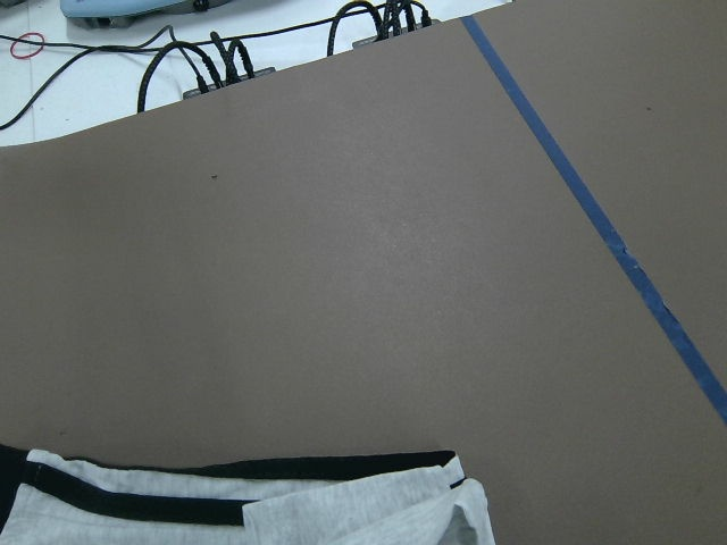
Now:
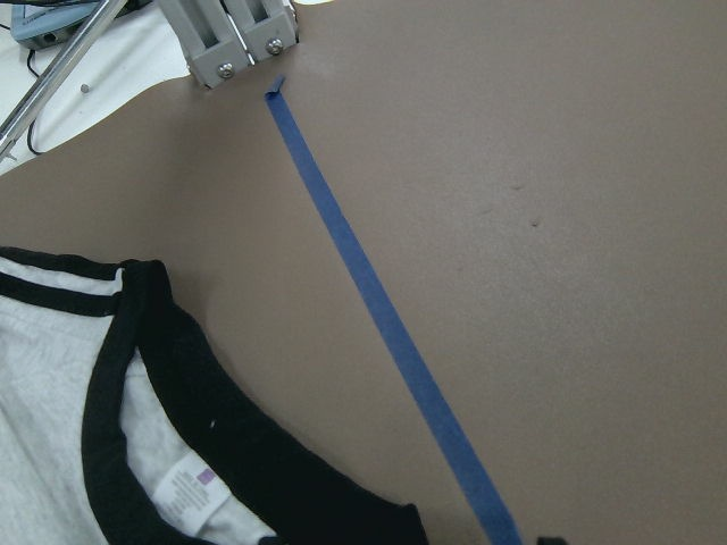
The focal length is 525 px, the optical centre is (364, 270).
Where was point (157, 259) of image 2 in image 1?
out of view
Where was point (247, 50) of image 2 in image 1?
out of view
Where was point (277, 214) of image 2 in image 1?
out of view
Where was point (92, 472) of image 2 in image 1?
out of view
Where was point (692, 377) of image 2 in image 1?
out of view
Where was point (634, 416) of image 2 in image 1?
out of view
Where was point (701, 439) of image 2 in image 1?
out of view
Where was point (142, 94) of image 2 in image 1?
out of view
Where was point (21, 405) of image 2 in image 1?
out of view
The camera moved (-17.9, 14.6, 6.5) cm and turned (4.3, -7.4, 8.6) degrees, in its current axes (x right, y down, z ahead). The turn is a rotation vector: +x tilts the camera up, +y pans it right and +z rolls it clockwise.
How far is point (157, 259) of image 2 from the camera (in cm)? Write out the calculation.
Match in image 1: out of view, so can't triangulate
Estimated depth: about 27.0 cm
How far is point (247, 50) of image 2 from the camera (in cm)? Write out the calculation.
Match in image 1: out of view, so can't triangulate
Estimated depth: about 31.5 cm
